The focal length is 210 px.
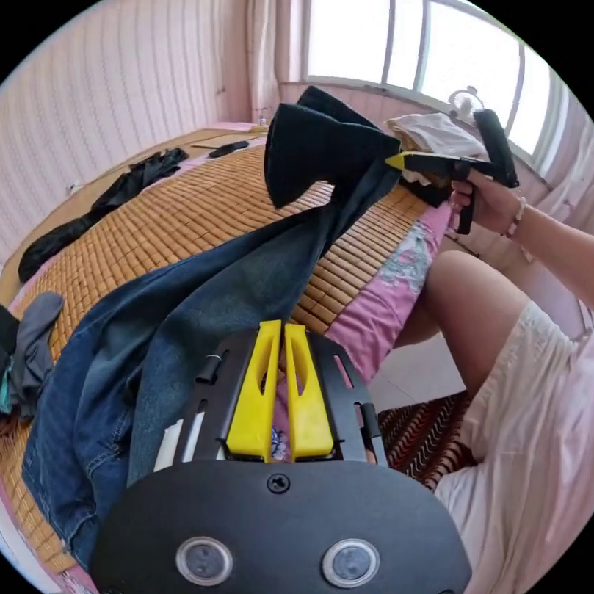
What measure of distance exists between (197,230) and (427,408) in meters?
0.61

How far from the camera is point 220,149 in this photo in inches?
29.89

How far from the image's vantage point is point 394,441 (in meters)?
0.31

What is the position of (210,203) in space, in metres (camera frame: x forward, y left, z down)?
(0.473, 0.215, -0.244)

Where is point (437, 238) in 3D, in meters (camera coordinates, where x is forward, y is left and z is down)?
(0.478, -0.377, -0.164)

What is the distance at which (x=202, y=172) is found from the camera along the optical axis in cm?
61.0

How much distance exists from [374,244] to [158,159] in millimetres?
926

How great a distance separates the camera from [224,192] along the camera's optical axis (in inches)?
20.01

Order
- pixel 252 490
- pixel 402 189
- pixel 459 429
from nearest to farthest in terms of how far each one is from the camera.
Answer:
pixel 252 490 < pixel 459 429 < pixel 402 189

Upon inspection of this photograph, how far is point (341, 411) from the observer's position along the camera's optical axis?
0.07 meters

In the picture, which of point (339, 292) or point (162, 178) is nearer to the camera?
point (339, 292)

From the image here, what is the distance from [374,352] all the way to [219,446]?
10.56 inches

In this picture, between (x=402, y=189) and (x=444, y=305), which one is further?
(x=402, y=189)

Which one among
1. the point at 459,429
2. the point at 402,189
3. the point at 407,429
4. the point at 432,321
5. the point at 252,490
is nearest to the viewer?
the point at 252,490

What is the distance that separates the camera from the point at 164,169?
62.1cm

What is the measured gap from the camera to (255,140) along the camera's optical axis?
0.86m

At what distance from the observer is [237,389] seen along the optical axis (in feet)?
0.24

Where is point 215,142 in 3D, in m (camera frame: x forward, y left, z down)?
(0.887, 0.415, -0.840)

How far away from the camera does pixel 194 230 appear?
1.330ft

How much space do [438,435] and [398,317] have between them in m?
0.22

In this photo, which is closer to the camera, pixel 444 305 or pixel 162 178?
pixel 444 305

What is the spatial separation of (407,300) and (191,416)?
1.216 feet

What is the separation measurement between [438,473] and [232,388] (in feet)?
1.08
